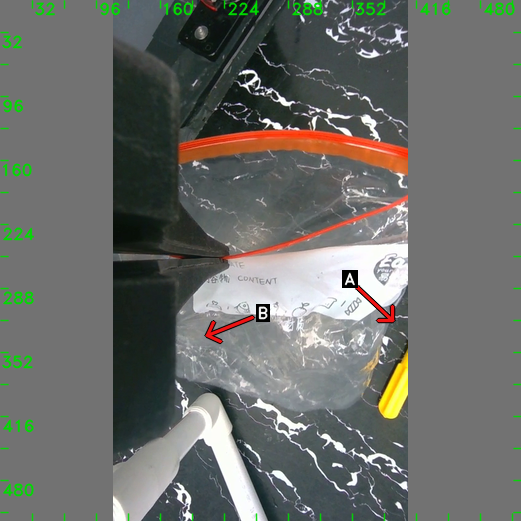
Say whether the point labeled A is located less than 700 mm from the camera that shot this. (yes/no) Yes
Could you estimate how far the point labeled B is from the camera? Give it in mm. I'd say 328 mm.
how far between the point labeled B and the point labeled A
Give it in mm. About 216 mm apart.
